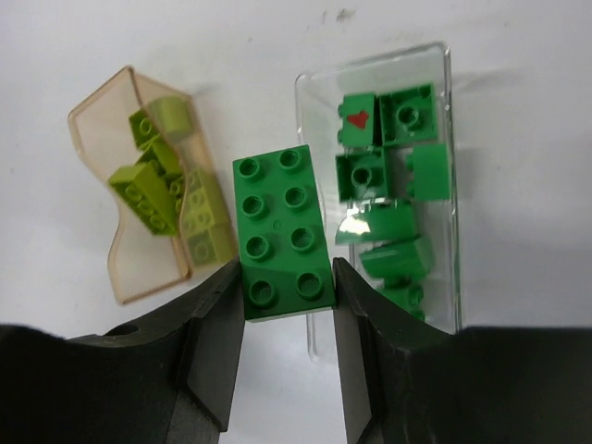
1. Which side edge of the image, left or right, would the orange-tan bin at (97, 148) reach if pushed sideways along the longest route out?
Options: left | right
right
2. If something struck the orange-tan bin at (97, 148) on its left as seen in the photo, would the orange-tan bin at (97, 148) move toward the middle or the edge of the frame?
Options: the edge | the middle
the middle
